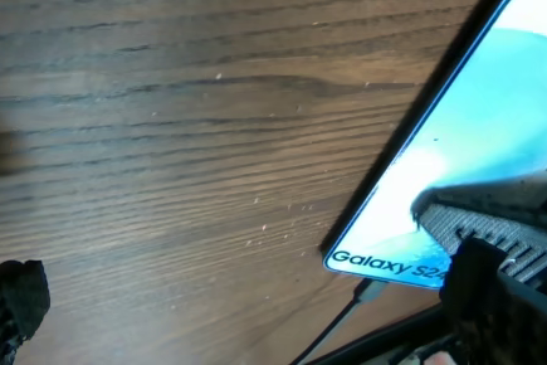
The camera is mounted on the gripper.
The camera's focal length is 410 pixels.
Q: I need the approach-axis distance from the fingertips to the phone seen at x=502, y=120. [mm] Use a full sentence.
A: Projected onto the approach axis, the distance from the fingertips to the phone seen at x=502, y=120 comes to 69 millimetres.
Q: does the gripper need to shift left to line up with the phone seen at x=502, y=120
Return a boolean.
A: false
